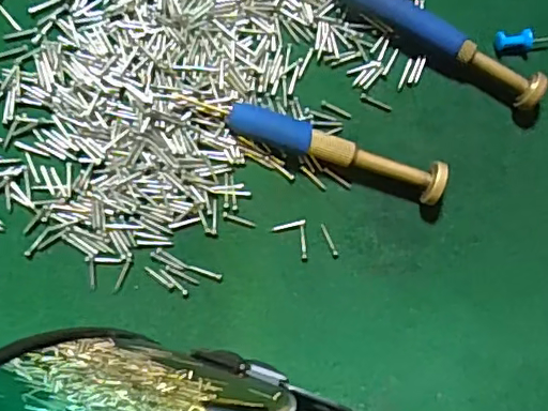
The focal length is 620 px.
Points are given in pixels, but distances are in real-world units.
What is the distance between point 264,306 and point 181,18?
0.107 metres

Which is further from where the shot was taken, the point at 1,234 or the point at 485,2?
the point at 485,2

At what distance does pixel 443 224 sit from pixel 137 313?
115mm

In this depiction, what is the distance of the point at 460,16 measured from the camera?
0.236 metres

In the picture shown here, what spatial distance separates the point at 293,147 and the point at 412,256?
0.060m

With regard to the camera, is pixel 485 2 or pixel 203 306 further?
pixel 485 2

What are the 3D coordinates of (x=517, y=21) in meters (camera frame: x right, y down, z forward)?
(0.096, -0.072, 0.238)

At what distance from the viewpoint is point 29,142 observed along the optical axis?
0.707ft

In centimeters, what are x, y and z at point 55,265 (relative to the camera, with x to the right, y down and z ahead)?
(-7.4, 2.0, 21.3)

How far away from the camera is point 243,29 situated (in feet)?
0.739

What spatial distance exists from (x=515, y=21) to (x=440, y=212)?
0.082 metres

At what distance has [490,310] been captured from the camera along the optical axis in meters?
0.224

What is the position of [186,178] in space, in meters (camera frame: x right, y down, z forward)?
(-0.030, -0.010, 0.218)

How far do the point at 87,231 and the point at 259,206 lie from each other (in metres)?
0.060

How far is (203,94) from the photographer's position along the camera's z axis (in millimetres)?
221

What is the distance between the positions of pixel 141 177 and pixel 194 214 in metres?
0.022

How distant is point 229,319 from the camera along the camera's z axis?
0.217m

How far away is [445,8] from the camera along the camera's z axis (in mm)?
236

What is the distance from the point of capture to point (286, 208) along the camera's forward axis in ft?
0.728

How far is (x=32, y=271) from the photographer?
21.3 centimetres
